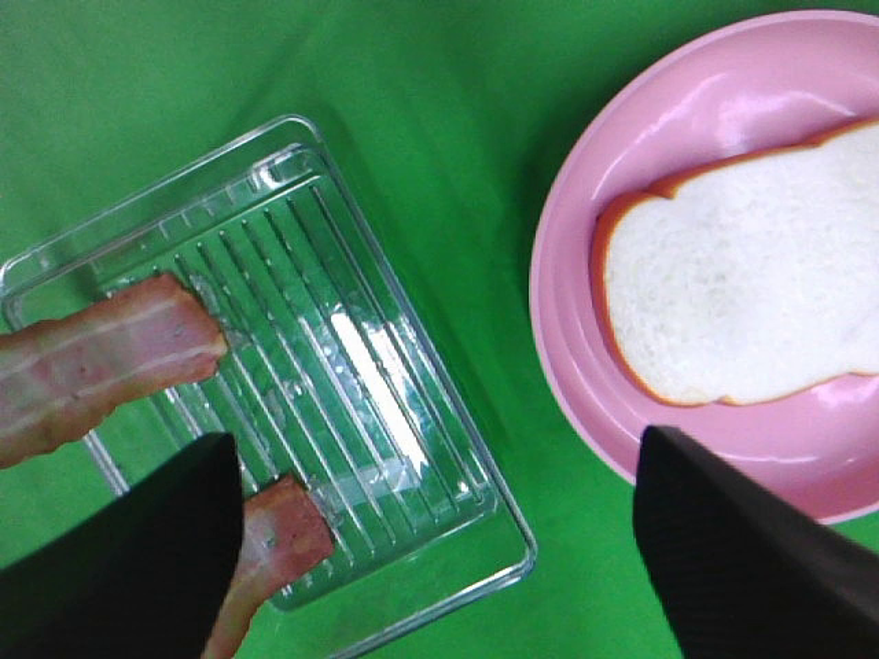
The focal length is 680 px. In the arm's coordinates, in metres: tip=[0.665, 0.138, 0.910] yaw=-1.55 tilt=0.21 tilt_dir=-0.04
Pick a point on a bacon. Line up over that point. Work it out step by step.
Bacon: pixel (147, 339)
Where the gripper would land: (423, 306)
Gap right in the picture ~ -0.119 m
Gap up in the picture ~ -0.017 m
Picture right, in the arm's axes = (cos(yaw), sin(yaw)) = (cos(-1.55), sin(-1.55)) = (0.021, -1.000)
Picture up, in the arm's axes = (-sin(yaw), cos(yaw)) = (1.000, 0.021)
Move = gap right * picture right + gap up * picture up = -0.119 * (0.021, -1.000) + (-0.017) * (1.000, 0.021) = (-0.019, 0.119) m
New position = tip + move = (0.665, 0.138) + (-0.019, 0.119) = (0.646, 0.257) m
Distance to move = sqrt((-0.019)**2 + 0.119**2) = 0.121 m
Lined up before moving (within 0.02 m)? 0.121 >= 0.02, so no
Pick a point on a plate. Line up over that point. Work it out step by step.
Plate: pixel (776, 78)
Where the gripper would land: (423, 306)
Gap right in the picture ~ 0.141 m
Gap up in the picture ~ 0.099 m
Picture right, in the arm's axes = (cos(yaw), sin(yaw)) = (cos(-1.55), sin(-1.55)) = (0.021, -1.000)
Picture up, in the arm's axes = (-sin(yaw), cos(yaw)) = (1.000, 0.021)
Move = gap right * picture right + gap up * picture up = 0.141 * (0.021, -1.000) + 0.099 * (1.000, 0.021) = (0.102, -0.139) m
New position = tip + move = (0.665, 0.138) + (0.102, -0.139) = (0.767, -0.001) m
Distance to move = sqrt(0.102**2 + (-0.139)**2) = 0.172 m
Lined up before moving (within 0.02 m)? 0.172 >= 0.02, so no
